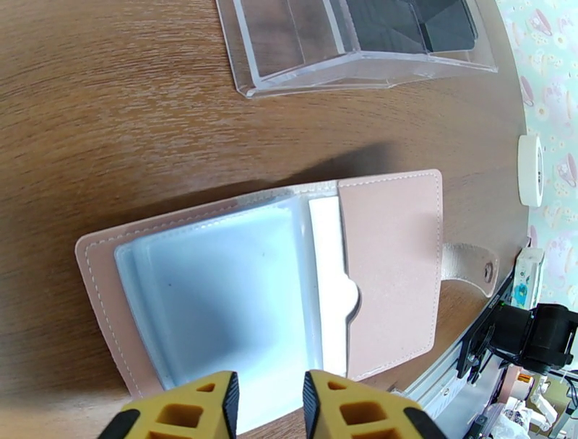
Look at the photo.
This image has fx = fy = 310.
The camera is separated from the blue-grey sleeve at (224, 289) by 8.9 centimetres.
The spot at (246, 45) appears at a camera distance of 9.9 centimetres.
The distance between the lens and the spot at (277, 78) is 9.6 centimetres.
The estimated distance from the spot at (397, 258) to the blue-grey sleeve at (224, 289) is 7.3 centimetres.
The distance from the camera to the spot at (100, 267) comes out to 7.4 centimetres.
